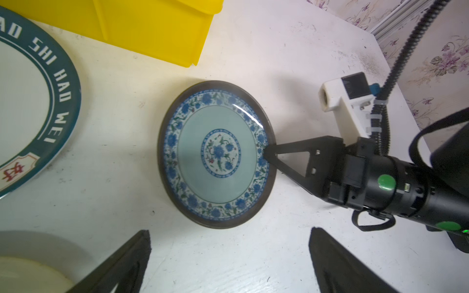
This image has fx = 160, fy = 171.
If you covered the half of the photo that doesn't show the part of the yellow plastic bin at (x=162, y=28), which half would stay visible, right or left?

left

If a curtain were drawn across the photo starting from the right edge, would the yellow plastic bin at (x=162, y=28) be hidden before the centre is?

no

